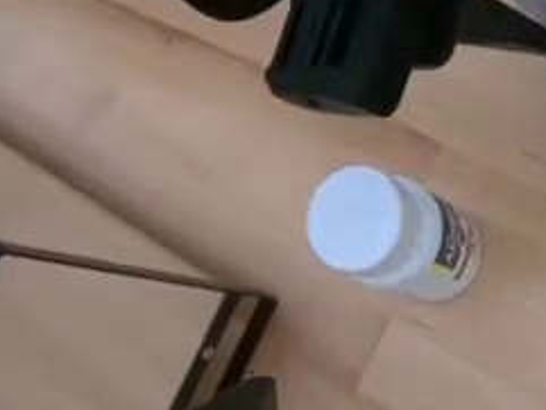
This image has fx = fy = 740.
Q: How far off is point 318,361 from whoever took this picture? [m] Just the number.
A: 0.397
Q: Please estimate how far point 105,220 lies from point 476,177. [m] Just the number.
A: 0.213
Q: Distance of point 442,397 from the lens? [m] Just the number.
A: 0.353
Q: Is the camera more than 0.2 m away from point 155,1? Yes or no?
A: yes
